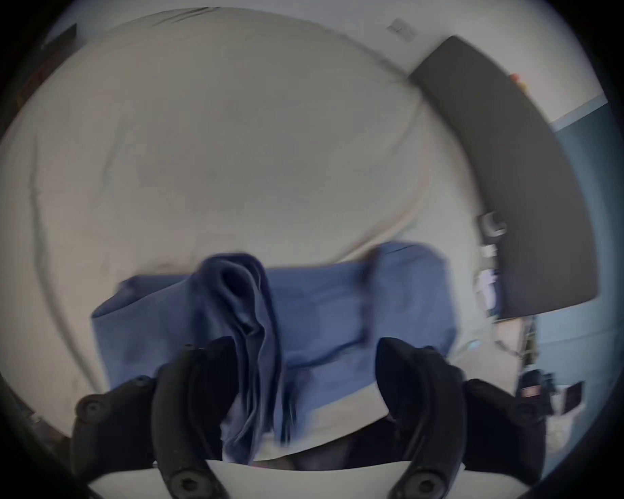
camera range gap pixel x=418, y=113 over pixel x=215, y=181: 342mm
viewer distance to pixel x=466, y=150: 604mm
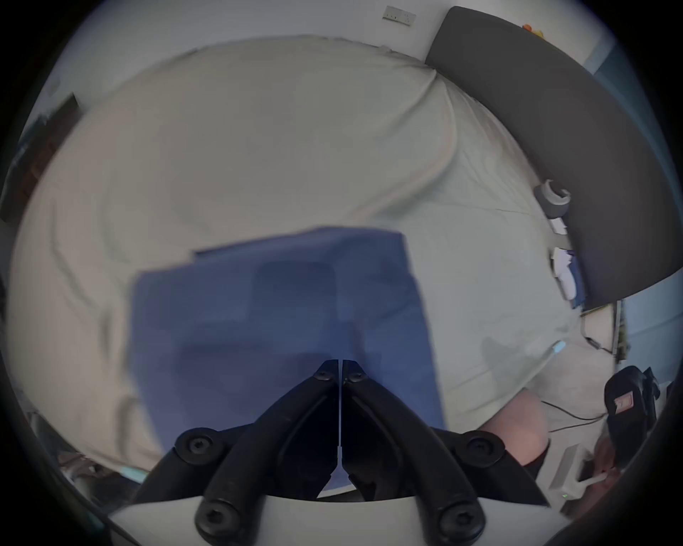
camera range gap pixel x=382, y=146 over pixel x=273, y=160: 42mm
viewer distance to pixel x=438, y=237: 193mm
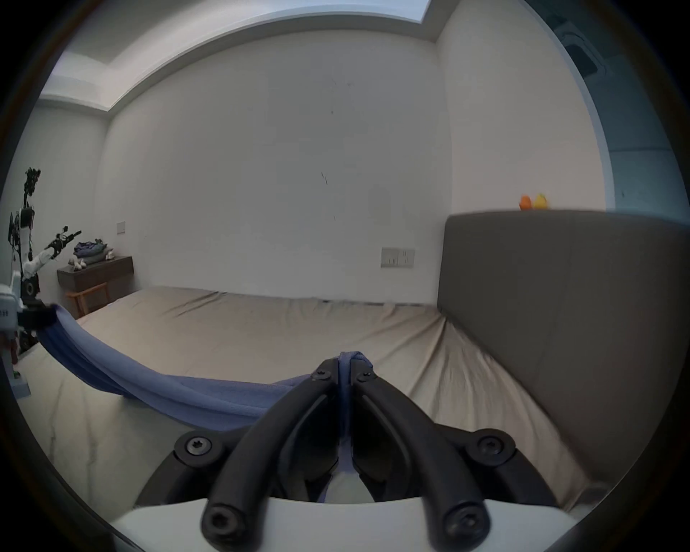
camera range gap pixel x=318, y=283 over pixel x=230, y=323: 331mm
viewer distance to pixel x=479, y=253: 645mm
